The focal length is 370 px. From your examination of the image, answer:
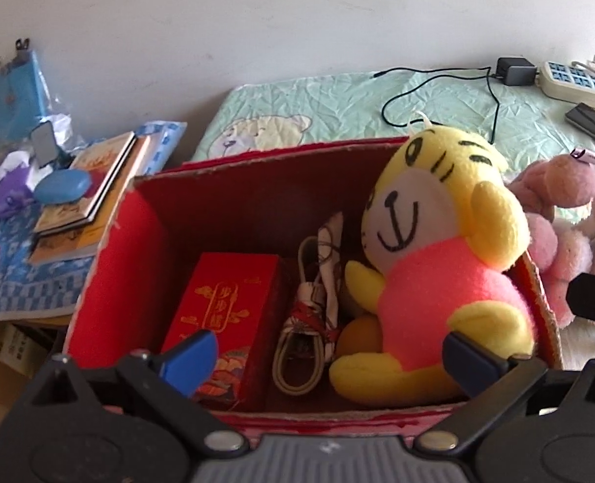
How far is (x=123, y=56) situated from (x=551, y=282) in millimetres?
774

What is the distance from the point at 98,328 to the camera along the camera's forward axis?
9.17 inches

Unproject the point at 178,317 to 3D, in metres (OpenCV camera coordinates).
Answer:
(-0.102, 0.064, 0.295)

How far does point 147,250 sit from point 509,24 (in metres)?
0.65

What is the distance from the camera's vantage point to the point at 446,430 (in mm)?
60

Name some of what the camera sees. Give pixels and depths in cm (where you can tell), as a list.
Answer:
- red box (135, 233): 29.3 cm
- bed (335, 111): 53.1 cm
- yellow tiger toy (448, 263): 18.3 cm
- red packet (222, 306): 29.2 cm
- coiled cord (306, 337)

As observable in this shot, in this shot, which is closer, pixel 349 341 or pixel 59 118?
pixel 349 341

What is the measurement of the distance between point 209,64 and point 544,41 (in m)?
0.63

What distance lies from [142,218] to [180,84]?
46.8 cm

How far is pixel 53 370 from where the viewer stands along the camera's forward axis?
0.258 feet

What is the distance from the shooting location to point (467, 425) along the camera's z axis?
0.200 feet

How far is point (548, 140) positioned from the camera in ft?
1.34

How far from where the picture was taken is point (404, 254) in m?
0.20

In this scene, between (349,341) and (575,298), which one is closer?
(575,298)

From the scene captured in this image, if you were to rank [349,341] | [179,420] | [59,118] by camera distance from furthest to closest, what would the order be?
1. [59,118]
2. [349,341]
3. [179,420]

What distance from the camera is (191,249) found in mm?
356

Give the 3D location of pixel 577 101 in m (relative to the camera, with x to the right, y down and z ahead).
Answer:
(0.458, -0.238, 0.444)

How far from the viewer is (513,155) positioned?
402 millimetres
